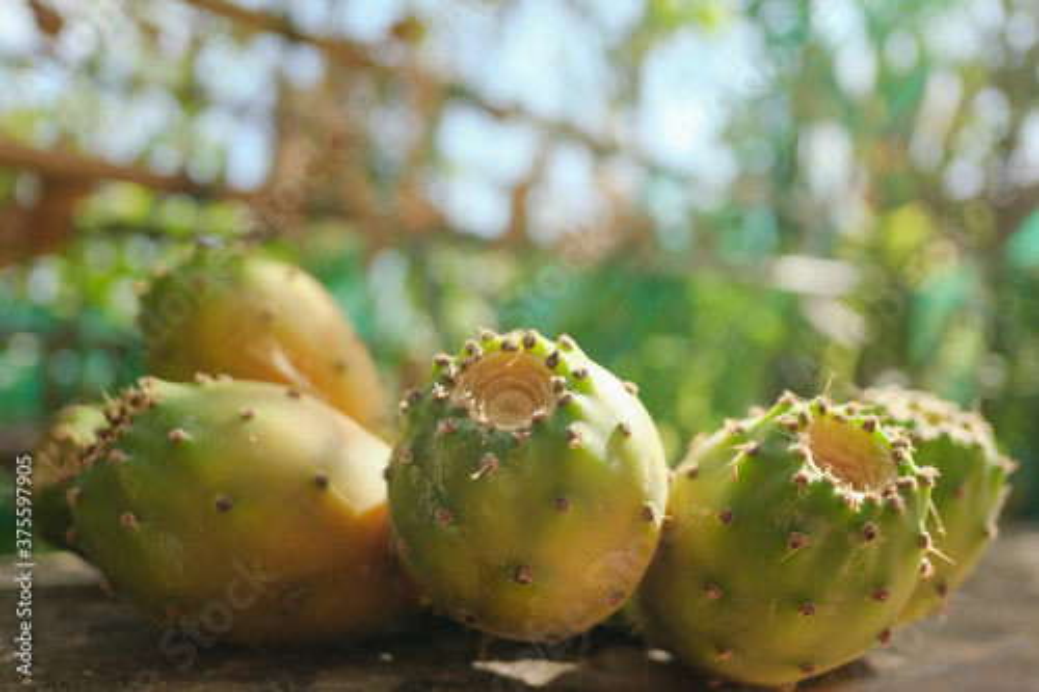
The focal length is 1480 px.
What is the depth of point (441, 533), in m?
0.25
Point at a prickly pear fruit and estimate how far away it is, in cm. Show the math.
Location: (240, 516)
Edges: (86, 454), (414, 595)
Size in pixels = sqrt((414 - 86)^2 + (595 - 454)^2) = 357 px
True size ≈ 6.6 cm
Depth = focal length * true size / size in pixels = 1480 * 6.6 / 357 = 27.4 cm
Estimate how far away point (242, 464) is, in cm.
27.2
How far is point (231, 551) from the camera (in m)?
0.27
